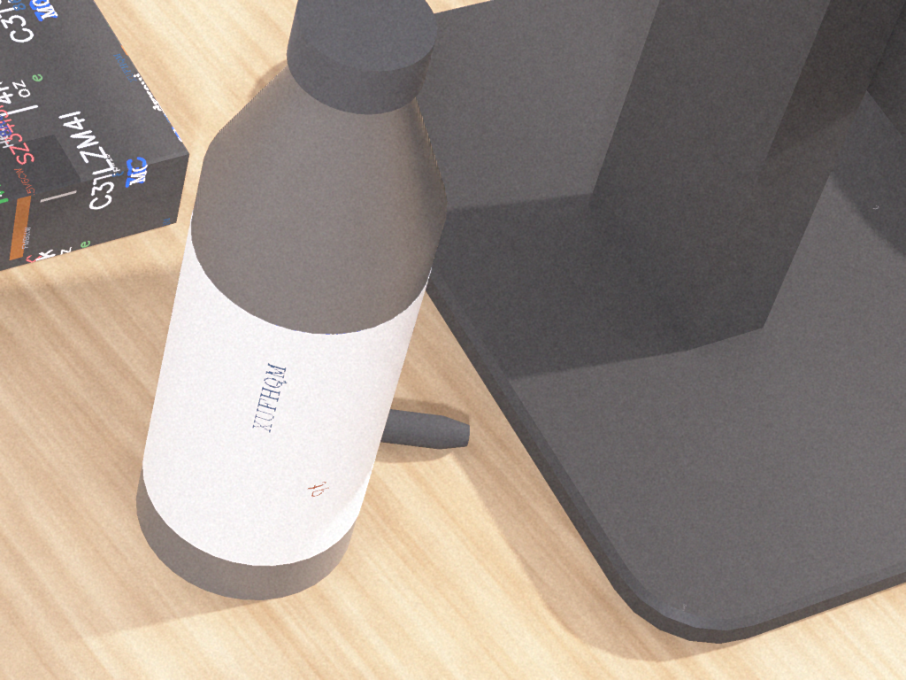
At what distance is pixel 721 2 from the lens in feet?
2.448

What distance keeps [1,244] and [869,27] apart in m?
0.231

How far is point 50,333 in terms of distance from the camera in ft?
2.547

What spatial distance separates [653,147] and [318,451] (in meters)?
0.152

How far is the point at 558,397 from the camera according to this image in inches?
30.85

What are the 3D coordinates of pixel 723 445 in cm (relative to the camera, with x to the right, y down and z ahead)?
(7.1, 2.8, 78.5)

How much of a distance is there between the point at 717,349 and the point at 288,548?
14.8 centimetres

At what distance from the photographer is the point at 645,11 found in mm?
887

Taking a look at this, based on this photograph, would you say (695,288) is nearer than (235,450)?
No

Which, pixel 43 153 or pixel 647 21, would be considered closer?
pixel 43 153

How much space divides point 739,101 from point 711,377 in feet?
0.280

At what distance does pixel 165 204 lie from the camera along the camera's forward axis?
2.623ft

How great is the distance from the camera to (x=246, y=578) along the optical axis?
2.388ft

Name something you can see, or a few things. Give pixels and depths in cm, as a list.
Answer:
- bottle (295,306): 65.1 cm

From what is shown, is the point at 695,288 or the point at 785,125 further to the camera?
the point at 695,288

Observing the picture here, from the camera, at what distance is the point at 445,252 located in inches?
31.84

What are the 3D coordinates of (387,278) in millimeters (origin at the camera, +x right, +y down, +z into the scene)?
(-14, -13, 649)

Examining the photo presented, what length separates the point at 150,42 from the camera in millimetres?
851
